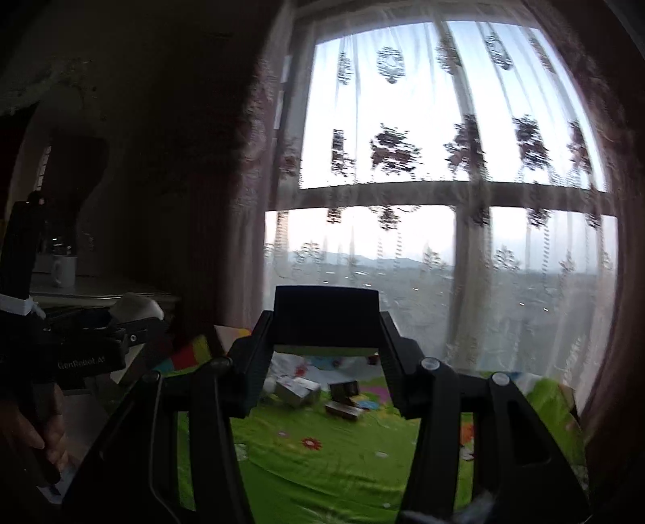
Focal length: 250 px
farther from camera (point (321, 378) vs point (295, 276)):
point (295, 276)
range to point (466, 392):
0.063 m
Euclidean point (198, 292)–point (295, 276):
0.347 m
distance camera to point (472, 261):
0.610 m
